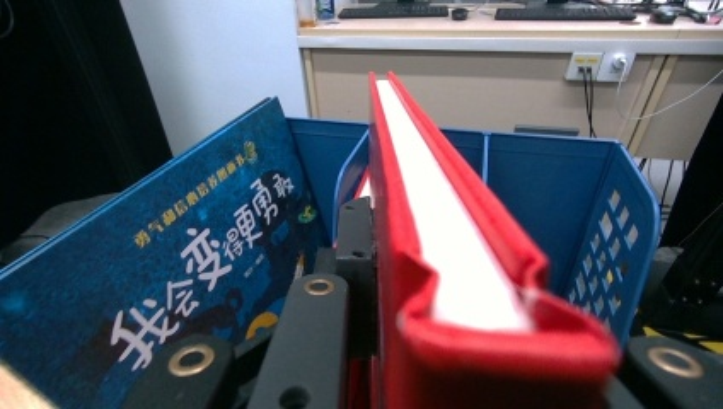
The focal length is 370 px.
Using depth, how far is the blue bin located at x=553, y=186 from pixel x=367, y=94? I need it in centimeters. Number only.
125.0

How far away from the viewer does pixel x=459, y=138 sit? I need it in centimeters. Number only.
26.6

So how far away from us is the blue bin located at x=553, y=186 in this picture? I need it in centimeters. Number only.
26.5

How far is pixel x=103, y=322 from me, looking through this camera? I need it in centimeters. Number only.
16.5

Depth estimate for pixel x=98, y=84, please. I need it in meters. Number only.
1.319

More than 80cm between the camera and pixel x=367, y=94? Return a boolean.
true

